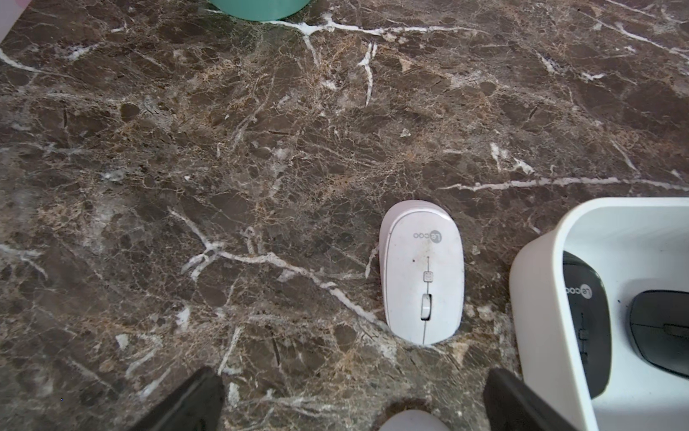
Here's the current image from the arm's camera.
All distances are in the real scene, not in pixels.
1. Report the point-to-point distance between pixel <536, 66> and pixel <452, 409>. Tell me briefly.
Around 31.2 cm.
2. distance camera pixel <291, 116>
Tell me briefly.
I'd say 25.3 cm.
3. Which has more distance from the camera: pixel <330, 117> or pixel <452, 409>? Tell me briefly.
Pixel <330, 117> is further.
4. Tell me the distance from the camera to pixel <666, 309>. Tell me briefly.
I'd say 18.5 cm.
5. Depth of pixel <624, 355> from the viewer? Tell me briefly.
Pixel <624, 355> sits about 19.9 cm away.
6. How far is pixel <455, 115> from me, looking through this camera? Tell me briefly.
Around 26.3 cm.
